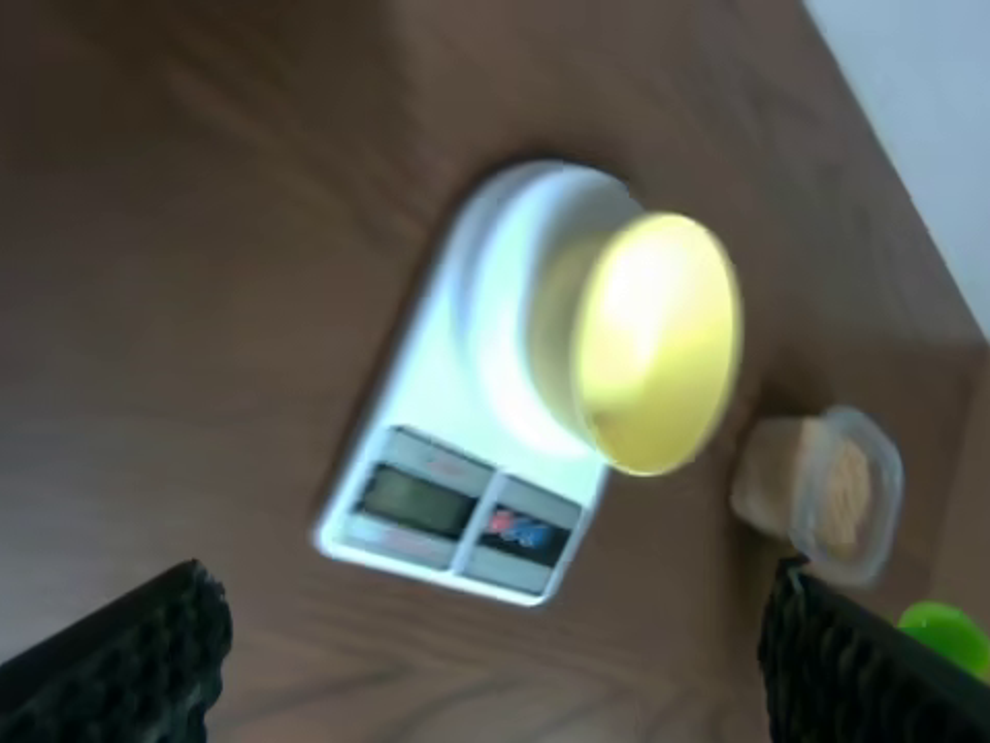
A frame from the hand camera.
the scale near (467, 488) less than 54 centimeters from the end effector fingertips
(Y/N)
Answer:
Y
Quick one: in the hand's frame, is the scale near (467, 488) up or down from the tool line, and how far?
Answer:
down: 11.8 centimeters
